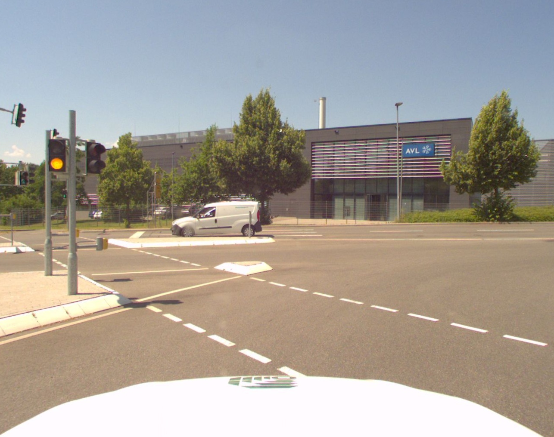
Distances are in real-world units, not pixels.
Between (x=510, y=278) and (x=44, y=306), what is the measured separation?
1006cm

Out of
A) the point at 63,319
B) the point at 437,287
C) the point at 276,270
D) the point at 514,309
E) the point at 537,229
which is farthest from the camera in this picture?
the point at 537,229

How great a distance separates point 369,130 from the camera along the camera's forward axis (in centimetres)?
5188

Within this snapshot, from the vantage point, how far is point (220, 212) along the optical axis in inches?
832

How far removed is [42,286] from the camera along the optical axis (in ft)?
26.1

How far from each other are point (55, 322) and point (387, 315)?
498 cm

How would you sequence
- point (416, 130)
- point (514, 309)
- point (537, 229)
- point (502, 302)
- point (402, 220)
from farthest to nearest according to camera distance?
point (416, 130), point (402, 220), point (537, 229), point (502, 302), point (514, 309)

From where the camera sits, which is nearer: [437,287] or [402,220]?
[437,287]

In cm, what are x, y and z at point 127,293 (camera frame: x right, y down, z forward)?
(-298, 147, 813)

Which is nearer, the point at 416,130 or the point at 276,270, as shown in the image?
the point at 276,270

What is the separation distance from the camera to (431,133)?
48715mm

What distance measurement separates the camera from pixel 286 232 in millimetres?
24916

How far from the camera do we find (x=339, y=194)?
179 ft

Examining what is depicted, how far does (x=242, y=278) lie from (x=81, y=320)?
14.5 ft

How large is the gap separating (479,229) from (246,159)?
49.9 feet

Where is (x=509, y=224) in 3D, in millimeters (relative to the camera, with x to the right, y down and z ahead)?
(14612, 361, 27204)

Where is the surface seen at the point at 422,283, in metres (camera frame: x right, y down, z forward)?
(3.27, 1.46, 9.65)

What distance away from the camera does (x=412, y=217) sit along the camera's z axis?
34571 mm

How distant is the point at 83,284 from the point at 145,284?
1.36 m

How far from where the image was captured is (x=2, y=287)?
25.5ft

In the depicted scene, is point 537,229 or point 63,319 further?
point 537,229

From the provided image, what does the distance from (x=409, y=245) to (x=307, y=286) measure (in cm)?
980

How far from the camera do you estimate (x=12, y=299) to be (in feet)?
21.9
